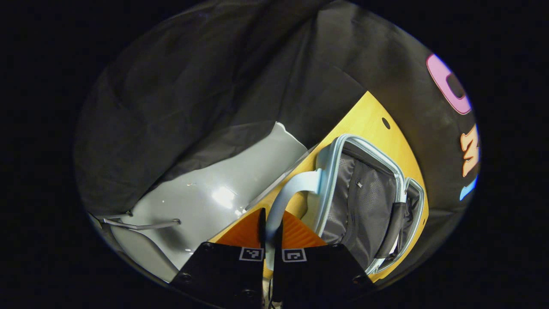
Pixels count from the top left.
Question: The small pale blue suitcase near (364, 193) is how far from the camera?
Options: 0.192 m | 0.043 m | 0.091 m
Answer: 0.192 m

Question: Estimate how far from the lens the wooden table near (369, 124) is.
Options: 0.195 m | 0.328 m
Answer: 0.328 m

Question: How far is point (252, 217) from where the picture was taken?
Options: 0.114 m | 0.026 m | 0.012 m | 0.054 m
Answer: 0.114 m

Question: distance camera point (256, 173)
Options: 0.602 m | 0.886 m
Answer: 0.886 m

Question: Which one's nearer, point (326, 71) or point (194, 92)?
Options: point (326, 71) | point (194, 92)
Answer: point (194, 92)

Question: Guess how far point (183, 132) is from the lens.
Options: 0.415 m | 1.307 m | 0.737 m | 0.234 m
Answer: 0.415 m

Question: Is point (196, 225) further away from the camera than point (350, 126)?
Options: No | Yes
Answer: Yes

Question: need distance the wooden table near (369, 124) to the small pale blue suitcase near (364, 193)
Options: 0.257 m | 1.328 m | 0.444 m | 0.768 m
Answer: 0.257 m

